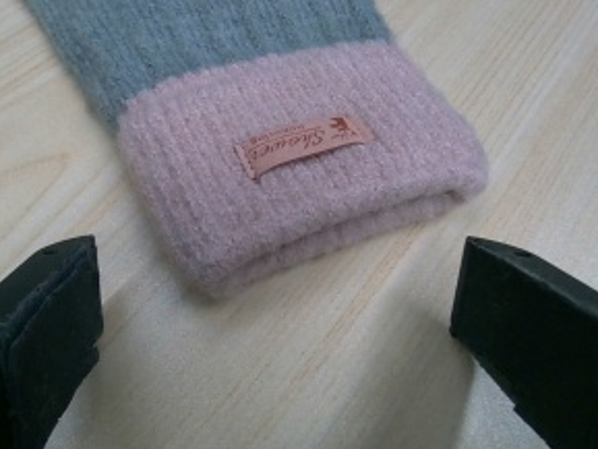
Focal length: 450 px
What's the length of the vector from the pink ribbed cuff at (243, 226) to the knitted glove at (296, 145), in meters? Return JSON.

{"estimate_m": 0.024}

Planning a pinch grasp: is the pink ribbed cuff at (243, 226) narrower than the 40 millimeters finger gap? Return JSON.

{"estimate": false}

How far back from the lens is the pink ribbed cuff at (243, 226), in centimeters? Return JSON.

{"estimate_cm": 9.8}

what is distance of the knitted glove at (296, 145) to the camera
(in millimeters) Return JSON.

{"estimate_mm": 105}

